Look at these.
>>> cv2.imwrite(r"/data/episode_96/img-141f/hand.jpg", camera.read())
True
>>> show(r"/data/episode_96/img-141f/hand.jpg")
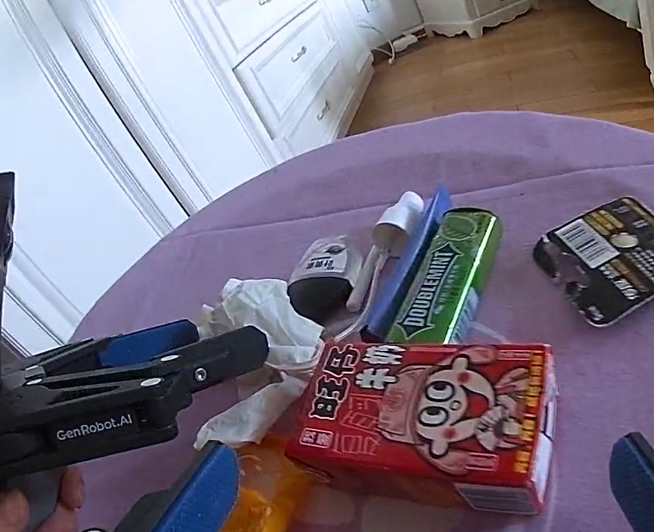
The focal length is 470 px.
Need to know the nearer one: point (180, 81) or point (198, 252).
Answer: Point (198, 252), it seems.
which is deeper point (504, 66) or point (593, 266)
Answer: My answer is point (504, 66).
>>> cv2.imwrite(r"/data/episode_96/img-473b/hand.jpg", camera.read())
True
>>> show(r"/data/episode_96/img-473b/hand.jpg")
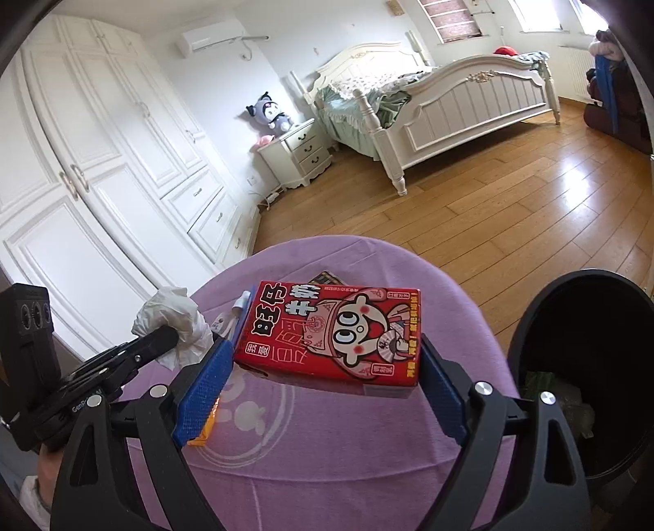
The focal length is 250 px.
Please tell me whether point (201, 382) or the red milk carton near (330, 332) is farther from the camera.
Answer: The red milk carton near (330, 332), by depth.
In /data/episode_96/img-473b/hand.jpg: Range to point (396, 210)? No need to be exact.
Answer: 54 inches or so.
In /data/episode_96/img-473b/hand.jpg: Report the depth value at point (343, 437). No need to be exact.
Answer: It's 6 inches away.
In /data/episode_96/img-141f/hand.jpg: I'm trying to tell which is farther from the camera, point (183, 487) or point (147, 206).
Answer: Point (147, 206) is further.
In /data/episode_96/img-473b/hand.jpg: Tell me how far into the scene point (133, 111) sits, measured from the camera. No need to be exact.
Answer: That's 37 inches.
